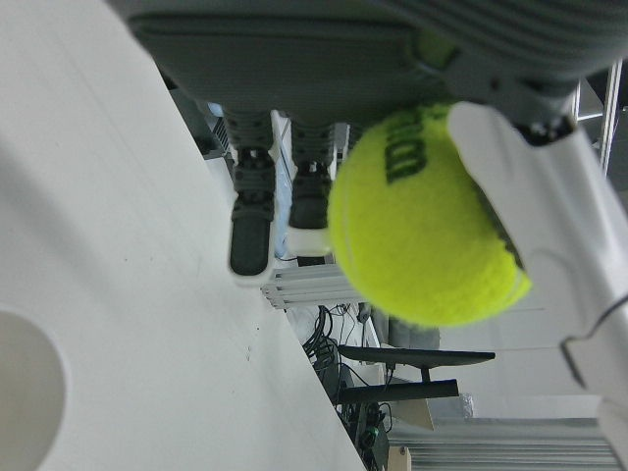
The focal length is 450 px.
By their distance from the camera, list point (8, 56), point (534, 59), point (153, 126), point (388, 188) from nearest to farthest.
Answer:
1. point (534, 59)
2. point (388, 188)
3. point (8, 56)
4. point (153, 126)

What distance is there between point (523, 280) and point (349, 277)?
41mm

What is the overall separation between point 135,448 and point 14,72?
0.31 meters

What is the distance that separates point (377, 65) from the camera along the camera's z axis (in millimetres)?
81

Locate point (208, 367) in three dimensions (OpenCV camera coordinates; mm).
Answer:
(-119, 149, 505)

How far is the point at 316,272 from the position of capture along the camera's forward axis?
598 mm

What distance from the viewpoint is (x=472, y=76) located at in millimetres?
73

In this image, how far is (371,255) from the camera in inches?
4.31

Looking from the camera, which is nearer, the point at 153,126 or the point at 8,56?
the point at 8,56

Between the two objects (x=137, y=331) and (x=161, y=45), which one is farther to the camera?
(x=137, y=331)

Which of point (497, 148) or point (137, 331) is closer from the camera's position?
point (497, 148)

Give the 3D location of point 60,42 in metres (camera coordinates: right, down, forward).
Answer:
(-0.204, -0.153, 0.361)

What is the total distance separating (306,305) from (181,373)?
23.1cm

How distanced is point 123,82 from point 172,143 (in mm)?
79

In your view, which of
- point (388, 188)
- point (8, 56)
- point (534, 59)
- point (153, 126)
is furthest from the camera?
point (153, 126)

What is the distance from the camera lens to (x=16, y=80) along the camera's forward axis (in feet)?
1.05

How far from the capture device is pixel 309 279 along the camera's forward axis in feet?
1.96

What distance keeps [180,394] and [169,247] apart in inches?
5.79

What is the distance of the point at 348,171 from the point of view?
0.364 feet

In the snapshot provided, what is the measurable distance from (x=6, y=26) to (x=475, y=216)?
1.198 feet

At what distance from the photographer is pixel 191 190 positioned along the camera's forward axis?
0.51 metres

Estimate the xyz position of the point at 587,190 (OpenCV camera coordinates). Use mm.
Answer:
(45, -7, 75)

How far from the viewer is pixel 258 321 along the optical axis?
639mm
